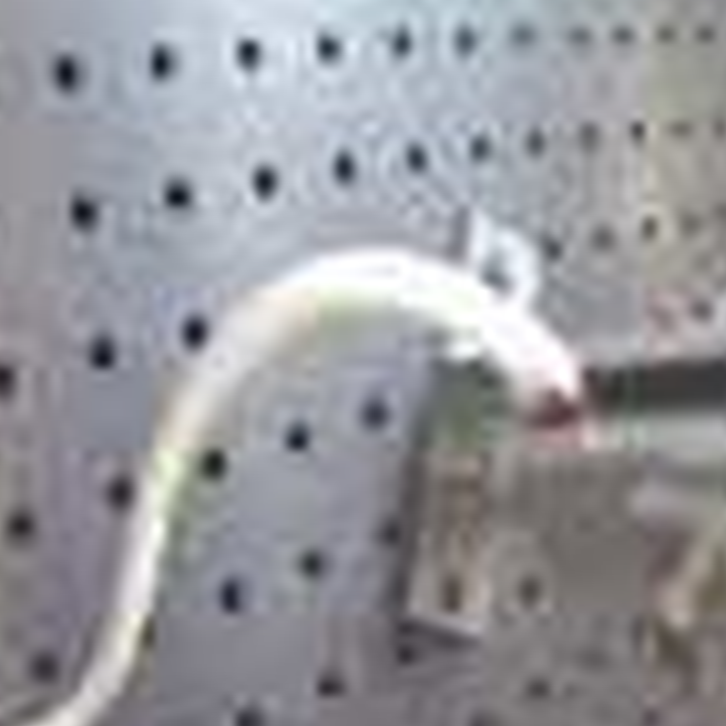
Query: Can you see whether the point at (424, 567) or the point at (618, 250) is farther from the camera? Tell me briefly.
Result: The more distant is the point at (618, 250).
Query: Find the distance between the point at (373, 536) and the camera. Use m. Tell me briefly.
Result: 0.28m.
Query: Where along the depth axis is the point at (311, 97), counting from the camera? Use m. Tell me briefly.
Result: I'd estimate 0.28m.
Query: Ranking the point at (250, 219) and the point at (15, 577) by distance from the camera, which comes out farther? Tell me briefly.
Result: The more distant is the point at (250, 219).
Query: What distance is there between the point at (373, 536) and the point at (618, 250)? Use m. Tell me briefly.
Result: About 0.12m.
Query: Compute the depth of the point at (25, 679) in camera coordinates. Use m. Tell me briefly.
Result: Close to 0.23m.
